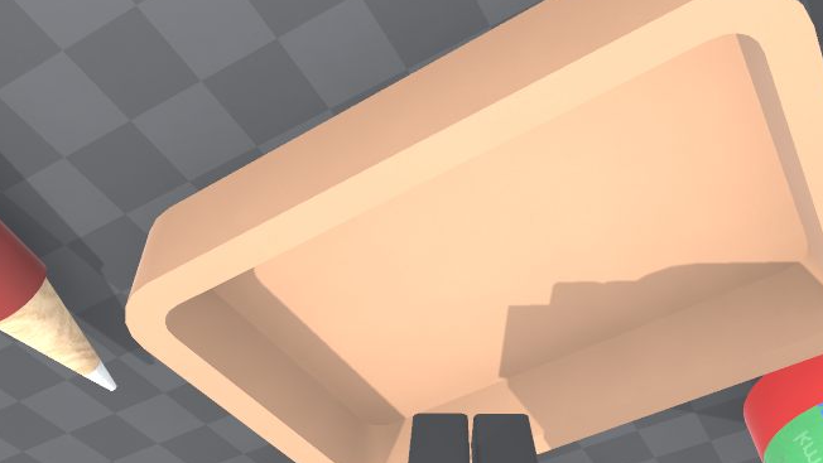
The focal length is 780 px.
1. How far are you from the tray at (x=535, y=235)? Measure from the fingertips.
4.4 cm
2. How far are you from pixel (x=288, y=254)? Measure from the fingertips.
5.3 cm
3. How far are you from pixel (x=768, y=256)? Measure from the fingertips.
7.9 cm
